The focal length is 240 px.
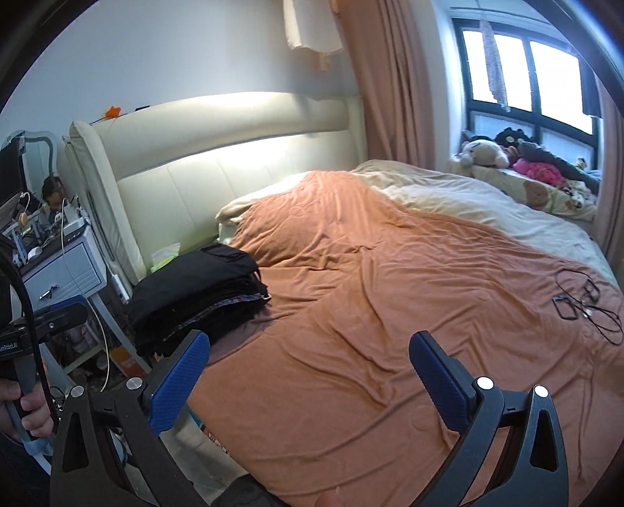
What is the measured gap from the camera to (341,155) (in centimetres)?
147.3

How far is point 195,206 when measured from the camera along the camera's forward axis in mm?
985

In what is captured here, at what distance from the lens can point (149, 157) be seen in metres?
0.80

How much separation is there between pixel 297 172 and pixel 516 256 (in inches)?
43.95

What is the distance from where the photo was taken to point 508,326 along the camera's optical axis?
330 millimetres

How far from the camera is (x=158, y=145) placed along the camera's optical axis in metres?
0.80

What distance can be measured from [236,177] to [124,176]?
0.52 meters

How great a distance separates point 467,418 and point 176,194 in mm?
1106

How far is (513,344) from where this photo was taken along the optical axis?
0.971 ft

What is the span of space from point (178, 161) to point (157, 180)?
0.12 m

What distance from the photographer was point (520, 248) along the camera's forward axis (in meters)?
0.51

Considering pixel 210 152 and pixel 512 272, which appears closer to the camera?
pixel 512 272

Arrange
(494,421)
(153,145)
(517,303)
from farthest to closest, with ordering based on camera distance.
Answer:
(153,145)
(517,303)
(494,421)

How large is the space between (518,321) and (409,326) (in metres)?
0.23

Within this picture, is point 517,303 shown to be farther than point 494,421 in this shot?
Yes

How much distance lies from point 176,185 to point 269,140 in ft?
1.74

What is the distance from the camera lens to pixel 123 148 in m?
0.70

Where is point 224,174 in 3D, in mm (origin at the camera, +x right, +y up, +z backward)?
(-389, 406, -1039)

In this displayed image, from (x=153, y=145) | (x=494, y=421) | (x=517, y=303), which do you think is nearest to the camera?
(x=494, y=421)

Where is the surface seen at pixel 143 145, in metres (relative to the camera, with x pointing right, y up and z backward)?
(-0.670, 0.477, -0.753)

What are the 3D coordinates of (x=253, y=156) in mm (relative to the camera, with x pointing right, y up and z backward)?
(-274, 525, -1118)

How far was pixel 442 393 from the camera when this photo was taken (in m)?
0.07
